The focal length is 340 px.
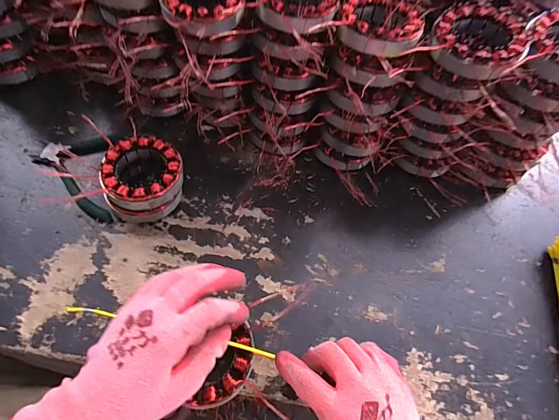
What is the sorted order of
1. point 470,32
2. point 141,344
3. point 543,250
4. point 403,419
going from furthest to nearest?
point 543,250 > point 470,32 > point 403,419 > point 141,344

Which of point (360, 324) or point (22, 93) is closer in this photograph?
point (360, 324)

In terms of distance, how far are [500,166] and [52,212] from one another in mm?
550

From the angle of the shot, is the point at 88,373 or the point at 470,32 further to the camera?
the point at 470,32

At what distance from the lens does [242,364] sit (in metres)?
0.312

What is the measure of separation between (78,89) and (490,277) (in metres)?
0.596

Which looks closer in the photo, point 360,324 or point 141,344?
point 141,344

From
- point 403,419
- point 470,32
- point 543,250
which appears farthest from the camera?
point 543,250

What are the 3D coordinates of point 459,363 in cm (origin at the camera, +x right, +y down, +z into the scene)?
(18.0, 15.4, 36.9)

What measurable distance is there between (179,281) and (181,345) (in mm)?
50

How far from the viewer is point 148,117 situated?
46.6cm

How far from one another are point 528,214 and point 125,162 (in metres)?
0.515

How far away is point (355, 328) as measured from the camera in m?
0.373

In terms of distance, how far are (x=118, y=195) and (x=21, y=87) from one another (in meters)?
0.288

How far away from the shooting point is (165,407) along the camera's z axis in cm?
24.4

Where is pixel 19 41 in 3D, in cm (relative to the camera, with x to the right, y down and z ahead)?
(-35.5, -23.0, 43.1)

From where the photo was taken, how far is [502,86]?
39.1 centimetres

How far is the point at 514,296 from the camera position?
1.352 ft

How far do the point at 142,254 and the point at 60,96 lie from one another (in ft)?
0.912

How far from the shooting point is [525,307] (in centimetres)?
40.7

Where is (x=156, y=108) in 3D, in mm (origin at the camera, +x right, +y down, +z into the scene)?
(-173, -143, 459)

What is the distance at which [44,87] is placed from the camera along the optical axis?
0.468m

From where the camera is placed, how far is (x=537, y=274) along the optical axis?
1.410 ft
